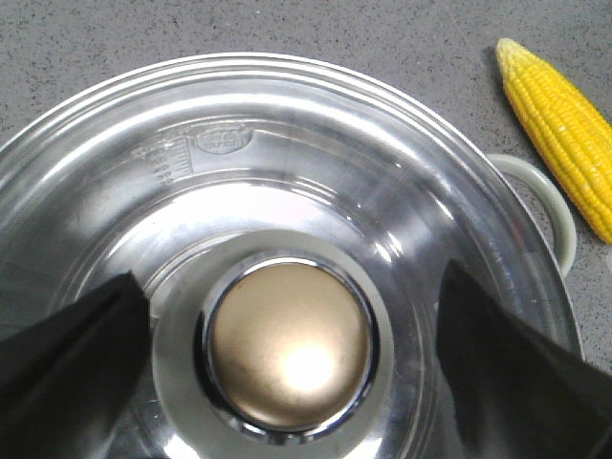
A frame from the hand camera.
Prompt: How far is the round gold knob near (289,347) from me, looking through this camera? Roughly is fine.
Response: 11 cm.

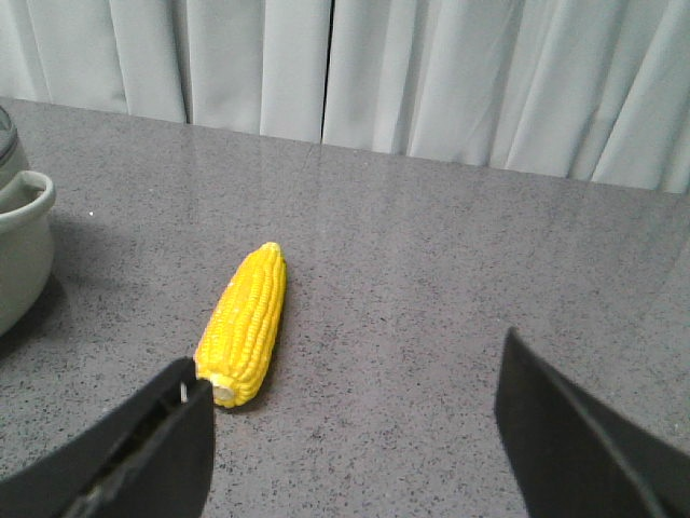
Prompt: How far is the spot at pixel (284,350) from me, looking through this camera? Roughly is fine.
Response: 43 cm.

